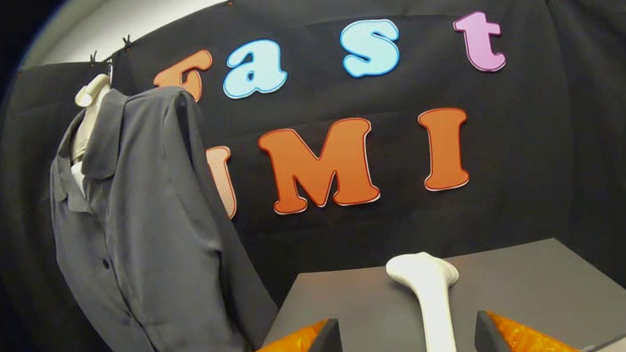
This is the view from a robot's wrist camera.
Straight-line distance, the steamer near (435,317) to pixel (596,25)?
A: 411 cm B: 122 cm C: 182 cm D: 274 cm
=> B: 122 cm
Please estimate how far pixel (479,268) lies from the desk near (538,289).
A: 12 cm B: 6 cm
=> A: 12 cm
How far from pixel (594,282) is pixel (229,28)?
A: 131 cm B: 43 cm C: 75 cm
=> A: 131 cm
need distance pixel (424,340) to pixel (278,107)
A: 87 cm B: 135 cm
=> A: 87 cm
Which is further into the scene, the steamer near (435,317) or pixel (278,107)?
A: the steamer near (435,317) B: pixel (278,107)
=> B: pixel (278,107)
